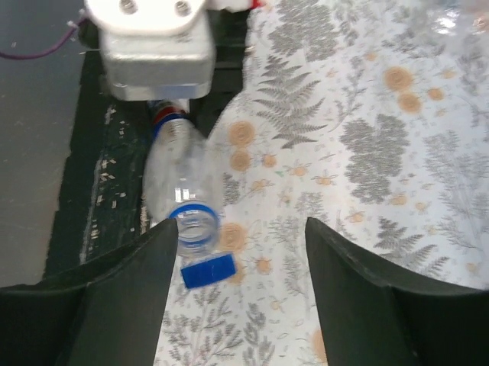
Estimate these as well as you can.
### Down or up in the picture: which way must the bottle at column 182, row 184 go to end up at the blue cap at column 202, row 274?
down

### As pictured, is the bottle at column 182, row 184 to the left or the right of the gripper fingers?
left

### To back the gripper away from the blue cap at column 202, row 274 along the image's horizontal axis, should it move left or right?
right

